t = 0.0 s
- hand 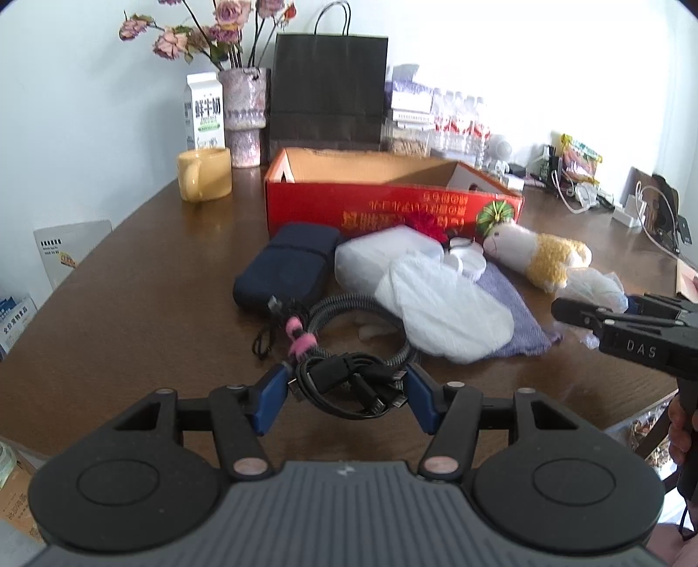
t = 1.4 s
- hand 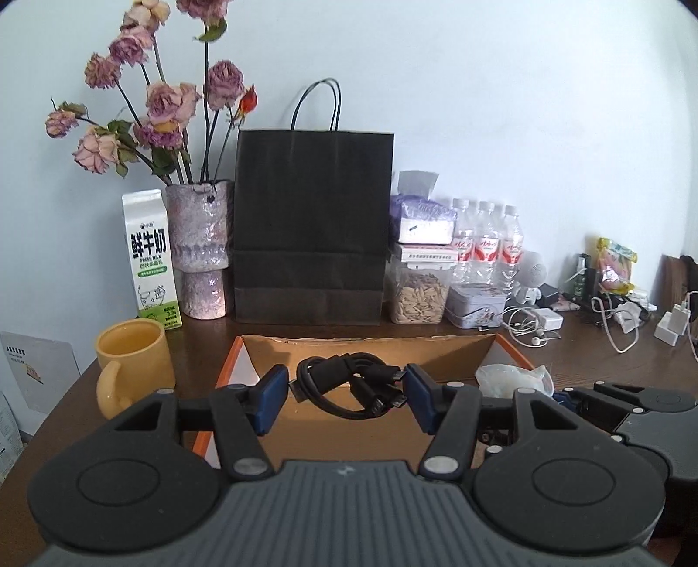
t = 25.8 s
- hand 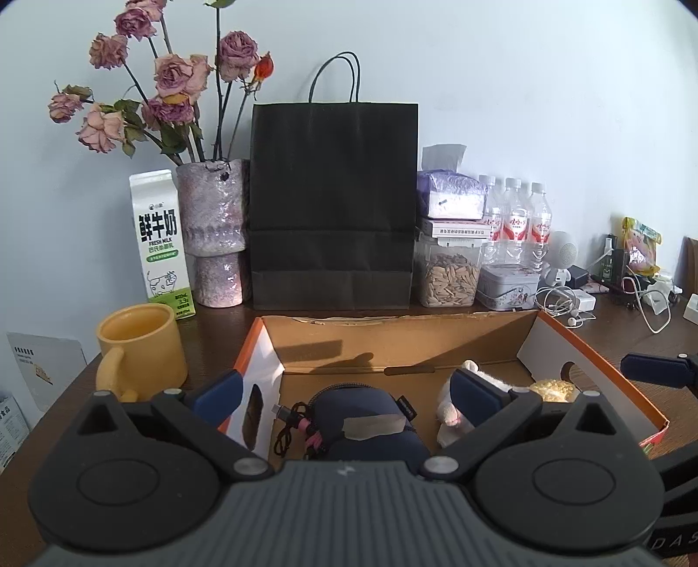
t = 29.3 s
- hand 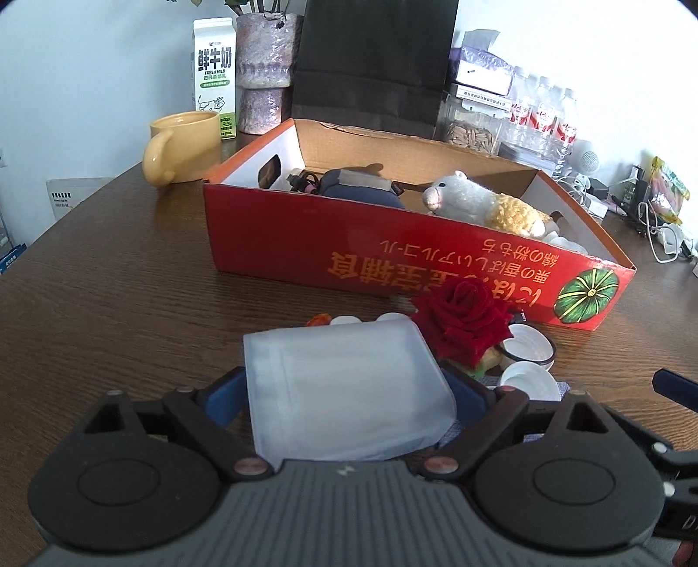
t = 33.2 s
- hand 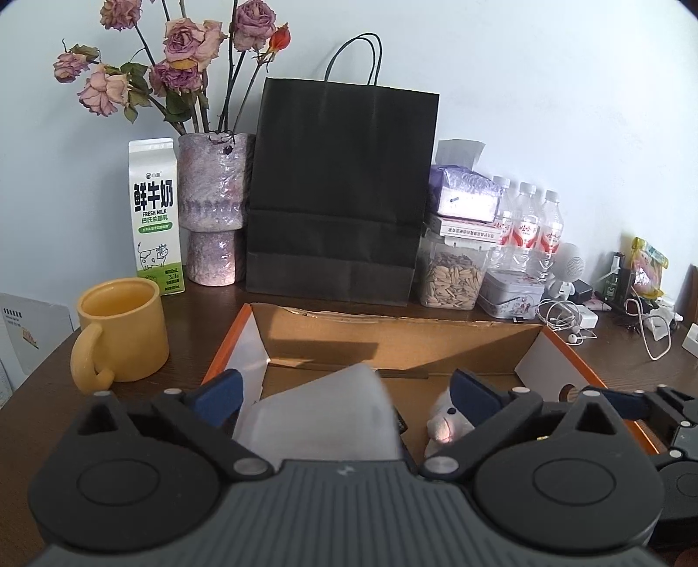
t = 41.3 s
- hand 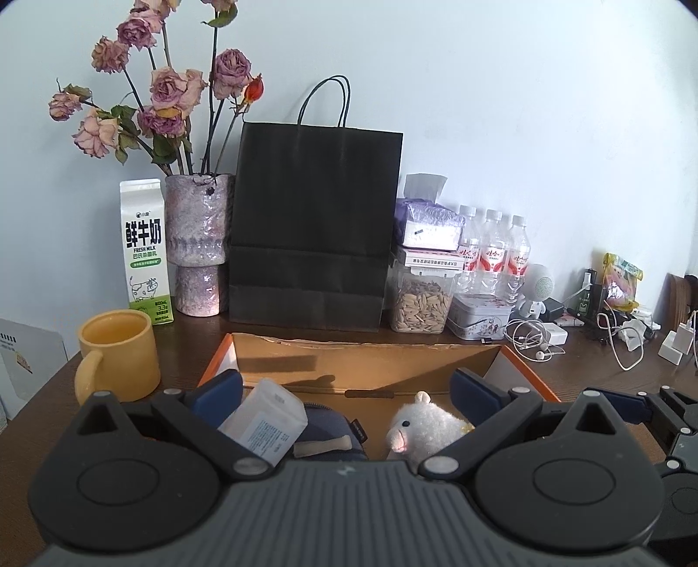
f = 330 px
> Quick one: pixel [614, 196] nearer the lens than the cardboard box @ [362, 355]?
no
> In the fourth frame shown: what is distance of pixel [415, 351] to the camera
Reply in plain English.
The z-distance from the camera to pixel [415, 351] is 134 mm.
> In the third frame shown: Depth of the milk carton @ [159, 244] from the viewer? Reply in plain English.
Seen from the camera, the milk carton @ [159, 244] lies at a depth of 420 mm.
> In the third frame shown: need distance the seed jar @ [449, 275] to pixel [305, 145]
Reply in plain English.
Pixel [305, 145] lies at a distance from the seed jar @ [449, 275] of about 304 mm.
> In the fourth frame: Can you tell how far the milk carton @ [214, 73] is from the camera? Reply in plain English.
Relative to the camera, the milk carton @ [214, 73] sits at a depth of 423 mm.
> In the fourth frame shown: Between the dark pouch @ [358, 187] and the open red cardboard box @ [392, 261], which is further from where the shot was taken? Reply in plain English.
Of the open red cardboard box @ [392, 261] and the dark pouch @ [358, 187], the more distant from the viewpoint is the dark pouch.
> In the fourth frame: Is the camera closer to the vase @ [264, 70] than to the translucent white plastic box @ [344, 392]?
no
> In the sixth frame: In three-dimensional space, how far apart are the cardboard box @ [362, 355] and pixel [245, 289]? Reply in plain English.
The direct distance between the cardboard box @ [362, 355] and pixel [245, 289] works out to 250 mm.
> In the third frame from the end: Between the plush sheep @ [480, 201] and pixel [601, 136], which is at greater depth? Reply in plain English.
Between pixel [601, 136] and the plush sheep @ [480, 201], the one that lies farther from the camera is pixel [601, 136].
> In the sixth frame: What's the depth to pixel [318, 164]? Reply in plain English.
The estimated depth of pixel [318, 164] from the camera is 470 mm.
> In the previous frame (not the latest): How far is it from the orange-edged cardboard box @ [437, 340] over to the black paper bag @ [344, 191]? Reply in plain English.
A string stretched from the orange-edged cardboard box @ [437, 340] to the black paper bag @ [344, 191] would measure 246 mm.
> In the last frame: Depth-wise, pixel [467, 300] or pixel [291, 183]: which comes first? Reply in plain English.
Measured from the camera, the closer of pixel [467, 300] and pixel [291, 183] is pixel [291, 183].
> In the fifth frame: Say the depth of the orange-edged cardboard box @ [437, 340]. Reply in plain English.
The camera is separated from the orange-edged cardboard box @ [437, 340] by 327 mm.
